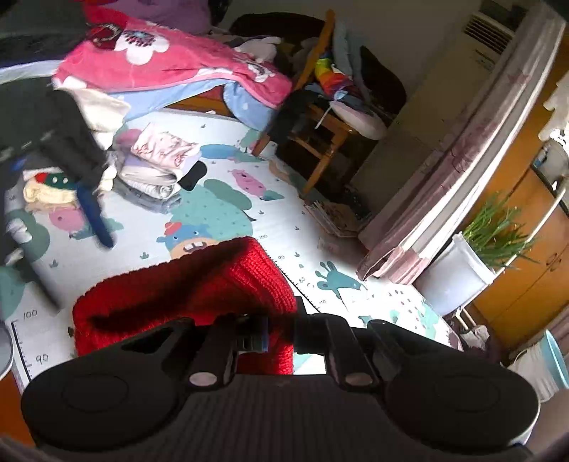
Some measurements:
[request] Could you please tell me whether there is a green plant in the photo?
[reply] Yes, there is.
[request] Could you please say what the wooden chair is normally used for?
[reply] Sitting on
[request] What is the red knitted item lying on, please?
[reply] The printed play mat
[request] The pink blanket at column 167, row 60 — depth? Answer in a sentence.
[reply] The pink blanket at column 167, row 60 lies at roughly 66.7 centimetres from the camera.
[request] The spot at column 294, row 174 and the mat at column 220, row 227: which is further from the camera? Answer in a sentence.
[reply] Comparing the mat at column 220, row 227 and the spot at column 294, row 174, the more distant object is the spot at column 294, row 174.
